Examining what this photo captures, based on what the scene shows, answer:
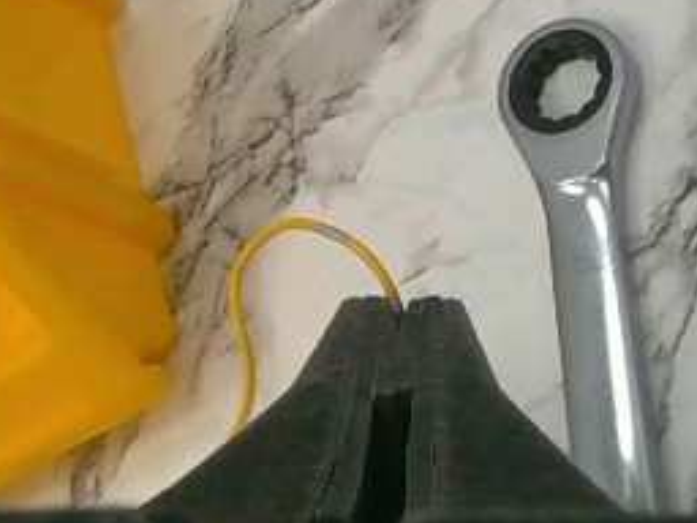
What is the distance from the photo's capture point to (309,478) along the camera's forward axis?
0.09 m

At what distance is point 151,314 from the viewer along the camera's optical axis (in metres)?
0.29

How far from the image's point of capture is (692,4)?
9.38 inches

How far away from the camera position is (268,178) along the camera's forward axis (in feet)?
0.98

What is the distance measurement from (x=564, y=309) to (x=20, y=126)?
13.7cm

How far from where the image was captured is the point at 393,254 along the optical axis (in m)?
0.27

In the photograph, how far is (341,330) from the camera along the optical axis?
0.431 feet

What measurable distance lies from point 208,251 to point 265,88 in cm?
4.9

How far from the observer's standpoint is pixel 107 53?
0.35m

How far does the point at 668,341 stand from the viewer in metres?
0.22

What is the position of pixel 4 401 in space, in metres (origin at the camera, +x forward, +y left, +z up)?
(0.273, 0.084, -0.034)

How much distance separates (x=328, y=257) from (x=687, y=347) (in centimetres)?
9.9

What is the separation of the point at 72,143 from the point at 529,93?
0.415 ft

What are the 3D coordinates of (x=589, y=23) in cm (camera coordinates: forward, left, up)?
(24.1, -5.6, 5.5)

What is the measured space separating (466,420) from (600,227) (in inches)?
5.62

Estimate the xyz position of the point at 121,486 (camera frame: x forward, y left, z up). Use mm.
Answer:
(301, 61, -60)

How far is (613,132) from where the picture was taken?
233 mm
